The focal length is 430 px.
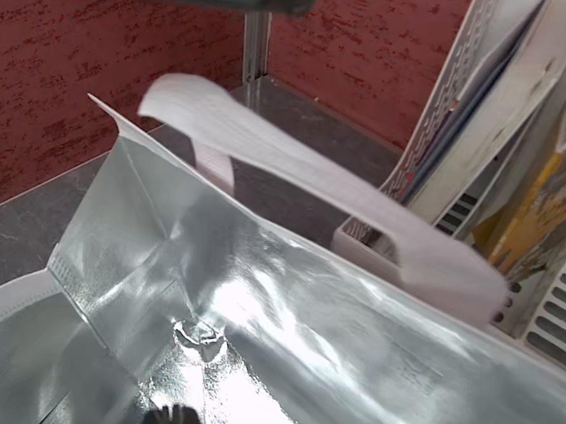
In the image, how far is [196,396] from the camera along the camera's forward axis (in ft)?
1.274

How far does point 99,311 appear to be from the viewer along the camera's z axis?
0.263 meters

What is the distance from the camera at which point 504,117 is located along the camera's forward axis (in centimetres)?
39.6

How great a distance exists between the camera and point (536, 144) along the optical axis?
1.352ft

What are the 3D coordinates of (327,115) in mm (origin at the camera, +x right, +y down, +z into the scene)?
(64, -151, 750)

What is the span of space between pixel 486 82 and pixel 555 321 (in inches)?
10.48

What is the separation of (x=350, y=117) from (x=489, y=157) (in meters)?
0.378

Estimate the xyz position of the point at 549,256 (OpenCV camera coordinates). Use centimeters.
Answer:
(26.6, 4.2, 54.5)

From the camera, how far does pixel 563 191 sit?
1.320 feet

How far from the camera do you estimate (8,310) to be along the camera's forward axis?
19.2 cm

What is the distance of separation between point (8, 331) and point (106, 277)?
6.4 centimetres

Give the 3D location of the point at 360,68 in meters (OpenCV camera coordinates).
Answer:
(0.112, -0.212, 0.721)

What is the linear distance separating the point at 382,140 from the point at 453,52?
0.252m

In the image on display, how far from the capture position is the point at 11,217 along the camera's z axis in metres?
0.527

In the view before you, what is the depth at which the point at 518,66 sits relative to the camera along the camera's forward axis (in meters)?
0.381

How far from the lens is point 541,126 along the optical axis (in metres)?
0.406

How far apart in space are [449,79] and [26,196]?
552 millimetres
